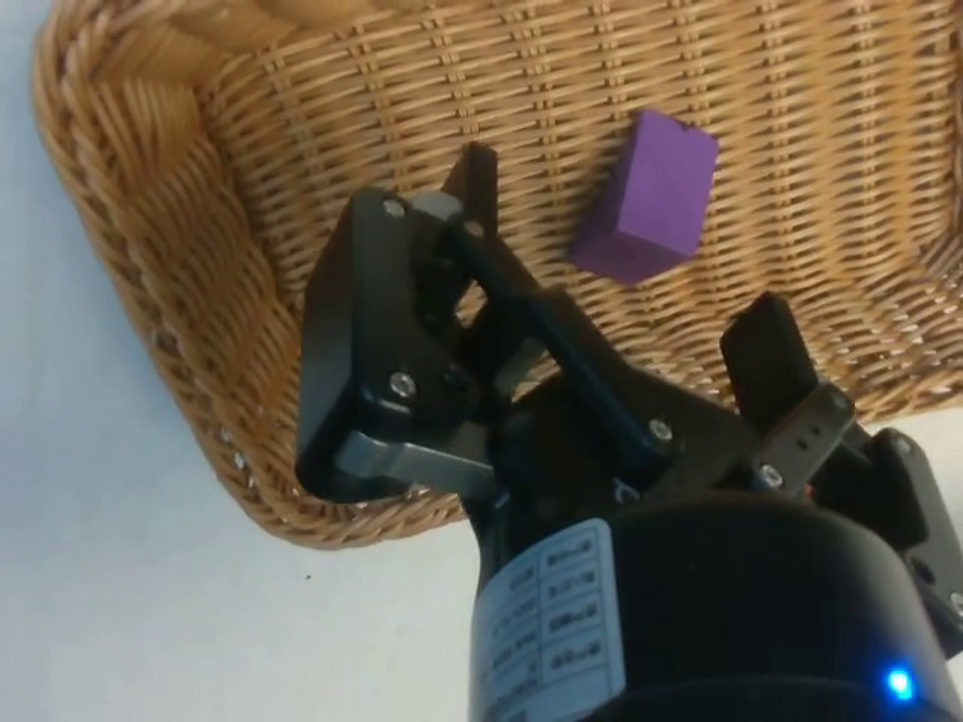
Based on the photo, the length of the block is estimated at 5.9 cm.
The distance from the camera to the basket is 29.6 cm.
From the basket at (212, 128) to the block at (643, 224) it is 14.2 cm.
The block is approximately 3.5 cm in width.
